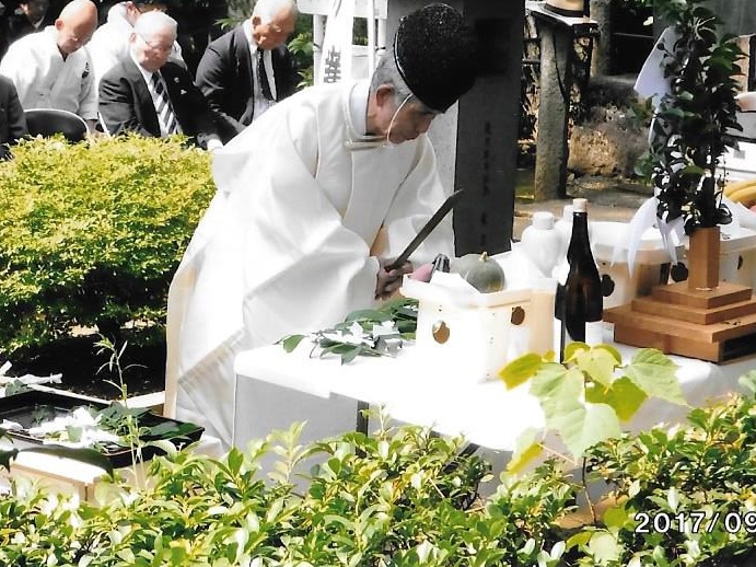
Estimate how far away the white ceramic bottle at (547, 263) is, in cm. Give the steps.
Opposite edges: (523, 229), (563, 341)
Actual size ≈ 31.2 cm
Size in the image = sqrt((563 - 523)^2 + (341 - 229)^2) = 119 px
Focal length ≈ 1510 px
Distance from the camera = focal length * actual size / size in the image = 1510 * 31.2 / 119 = 395.9 cm
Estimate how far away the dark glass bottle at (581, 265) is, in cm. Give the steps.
Opposite edges: (579, 198), (579, 342)
Actual size ≈ 37.2 cm
Size in the image = 342 - 198 = 144 px
Distance from the camera = focal length * actual size / size in the image = 1510 * 37.2 / 144 = 390.1 cm
